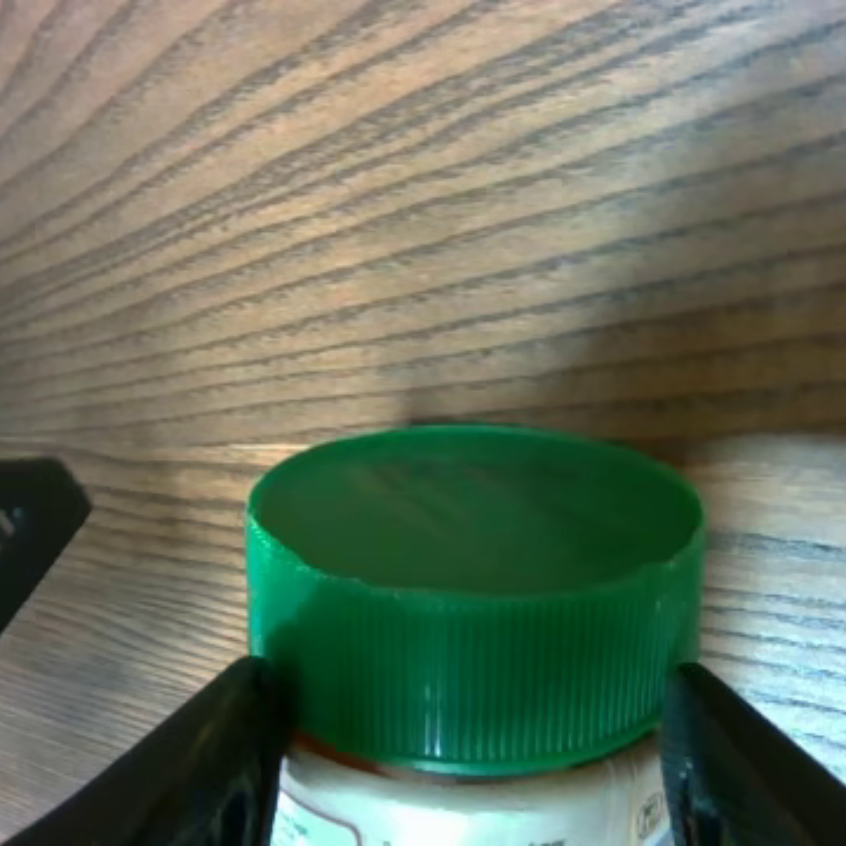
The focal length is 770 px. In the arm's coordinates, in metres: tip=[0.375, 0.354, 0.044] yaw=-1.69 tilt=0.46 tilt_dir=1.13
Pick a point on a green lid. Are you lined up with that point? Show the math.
Green lid: pixel (529, 656)
Going straight down, the gripper lands at: (478, 699)
Gap right in the image ≈ 0.009 m
Gap up in the image ≈ 0.013 m
Image right, in the arm's axes = (cos(yaw), sin(yaw)) = (cos(-1.69), sin(-1.69)) = (-0.119, -0.993)
Image up, in the arm's axes = (-sin(yaw), cos(yaw)) = (0.993, -0.119)
Move = gap right * image right + gap up * image up = 0.009 * (-0.119, -0.993) + 0.013 * (0.993, -0.119) = (0.012, -0.010) m
Target = tip + move = (0.375, 0.354) + (0.012, -0.010) = (0.387, 0.344) m
Length of the move = sqrt(0.012^2 + (-0.010)^2) = 0.016 m
Lined up (within 0.02 m)? 0.016 < 0.02, so yes
